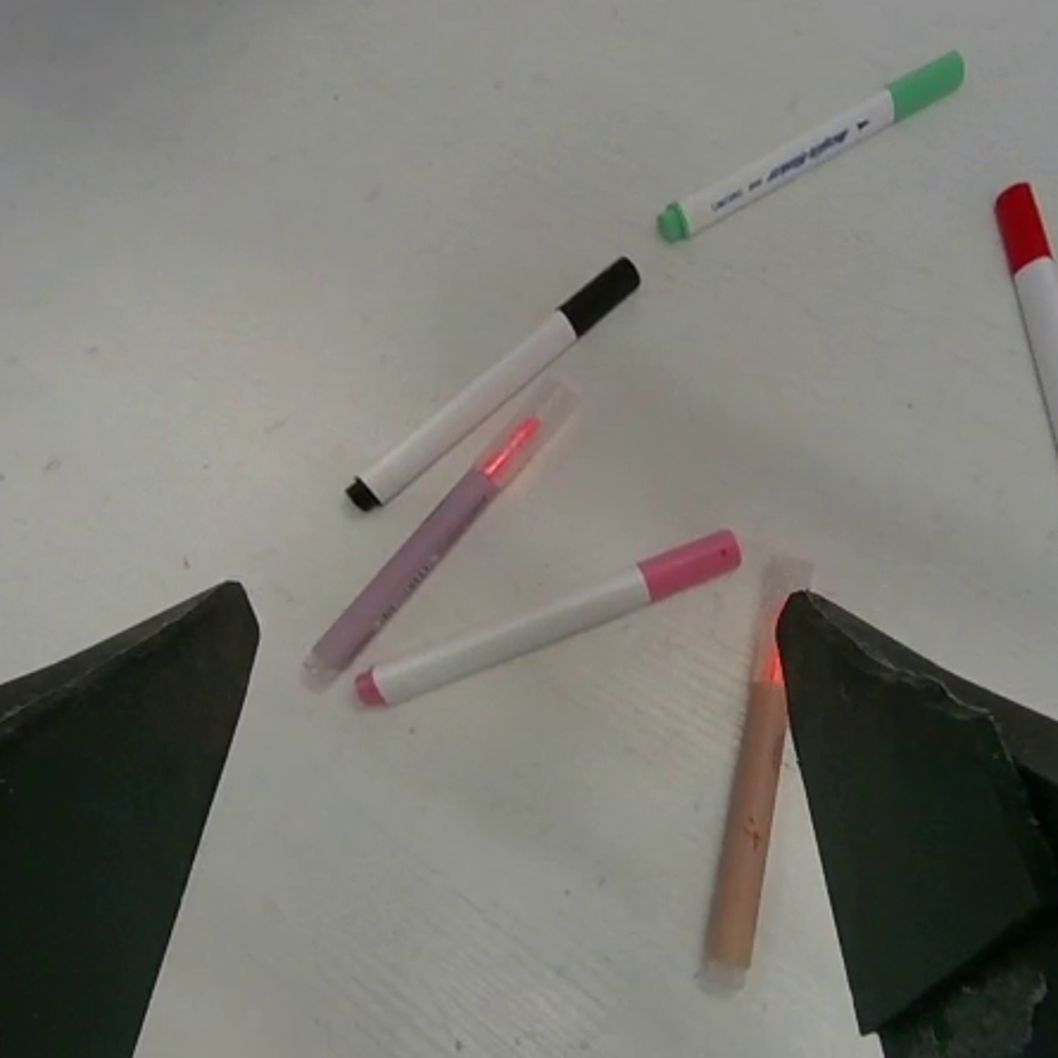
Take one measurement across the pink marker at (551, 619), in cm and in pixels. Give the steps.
Physical size ≈ 12.2 cm
Edges: (359, 697), (737, 546)
Size in pixels = √((737 - 359)² + (697 - 546)²) = 407 px
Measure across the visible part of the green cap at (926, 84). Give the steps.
Physical size ≈ 2.9 cm
Edges: (894, 101), (965, 66)
Size in pixels = √((965 - 894)² + (101 - 66)²) = 79 px
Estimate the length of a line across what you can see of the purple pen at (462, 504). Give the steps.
Physical size ≈ 12.5 cm
Edges: (311, 682), (565, 386)
Size in pixels = √((565 - 311)² + (682 - 386)²) = 390 px
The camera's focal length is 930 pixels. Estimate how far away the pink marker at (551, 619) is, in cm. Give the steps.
Distance from the camera = focal length · physical size / size in pixels = 930 · 12.2 / 407 = 27.9 cm
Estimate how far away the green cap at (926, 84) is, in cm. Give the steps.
Distance from the camera = focal length · physical size / size in pixels = 930 · 2.9 / 79 = 34.1 cm
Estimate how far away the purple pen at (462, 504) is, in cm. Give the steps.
Distance from the camera = focal length · physical size / size in pixels = 930 · 12.5 / 390 = 29.8 cm
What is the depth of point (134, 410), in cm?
32.9
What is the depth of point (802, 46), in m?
0.345
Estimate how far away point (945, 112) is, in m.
0.329
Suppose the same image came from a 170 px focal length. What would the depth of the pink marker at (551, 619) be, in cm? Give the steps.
Distance from the camera = focal length · physical size / size in pixels = 170 · 12.2 / 407 = 5.1 cm
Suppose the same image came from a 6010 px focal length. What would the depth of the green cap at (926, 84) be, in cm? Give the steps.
Distance from the camera = focal length · physical size / size in pixels = 6010 · 2.9 / 79 = 220.6 cm
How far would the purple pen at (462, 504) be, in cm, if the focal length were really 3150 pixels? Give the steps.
Distance from the camera = focal length · physical size / size in pixels = 3150 · 12.5 / 390 = 101.0 cm
